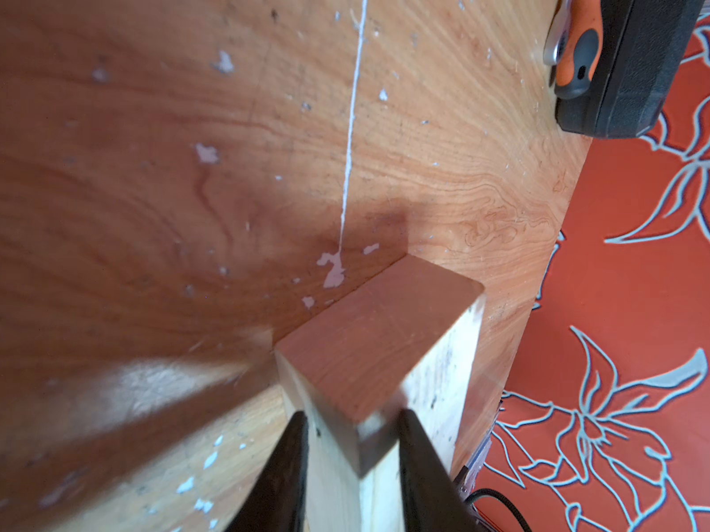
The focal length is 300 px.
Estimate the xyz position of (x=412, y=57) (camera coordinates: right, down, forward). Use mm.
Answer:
(21, -71, 106)

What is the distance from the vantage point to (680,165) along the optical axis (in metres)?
0.493

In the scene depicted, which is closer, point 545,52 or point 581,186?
point 545,52

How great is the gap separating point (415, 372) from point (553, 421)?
0.720m

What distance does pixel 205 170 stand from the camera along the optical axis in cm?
6.7

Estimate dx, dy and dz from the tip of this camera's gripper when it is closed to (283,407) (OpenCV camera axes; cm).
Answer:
(-2.6, 0.2, 1.6)

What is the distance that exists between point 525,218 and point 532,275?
18.1 centimetres

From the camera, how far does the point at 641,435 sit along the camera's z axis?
0.547 m

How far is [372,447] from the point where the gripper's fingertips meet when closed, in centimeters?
1.2

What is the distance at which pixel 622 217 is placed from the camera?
1.777 ft

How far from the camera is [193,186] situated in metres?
0.066

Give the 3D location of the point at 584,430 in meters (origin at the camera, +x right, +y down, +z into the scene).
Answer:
(0.450, 0.302, 0.599)

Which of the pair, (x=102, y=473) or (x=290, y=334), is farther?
(x=290, y=334)

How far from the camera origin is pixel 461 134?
0.496 ft

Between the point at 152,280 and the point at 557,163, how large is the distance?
1.319 feet

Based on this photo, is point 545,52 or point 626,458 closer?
point 545,52

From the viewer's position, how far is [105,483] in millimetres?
73

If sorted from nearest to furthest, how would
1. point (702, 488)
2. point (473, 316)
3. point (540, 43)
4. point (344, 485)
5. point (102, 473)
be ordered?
point (102, 473), point (344, 485), point (473, 316), point (540, 43), point (702, 488)

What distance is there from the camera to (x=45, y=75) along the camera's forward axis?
0.045 m

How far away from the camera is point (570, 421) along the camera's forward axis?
61.3cm

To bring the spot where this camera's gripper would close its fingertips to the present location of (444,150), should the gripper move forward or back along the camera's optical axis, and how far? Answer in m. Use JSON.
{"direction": "forward", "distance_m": 0.047}

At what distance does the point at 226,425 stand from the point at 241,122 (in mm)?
85

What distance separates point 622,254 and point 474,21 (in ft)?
1.986

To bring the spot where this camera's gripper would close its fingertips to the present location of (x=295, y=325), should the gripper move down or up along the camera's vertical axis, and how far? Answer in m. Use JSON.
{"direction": "up", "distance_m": 0.028}

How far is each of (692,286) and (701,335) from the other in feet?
0.247

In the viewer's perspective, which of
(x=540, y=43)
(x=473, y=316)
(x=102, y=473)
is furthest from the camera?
(x=540, y=43)

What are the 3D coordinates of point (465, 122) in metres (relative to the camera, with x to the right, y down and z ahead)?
(0.056, -0.069, 0.151)
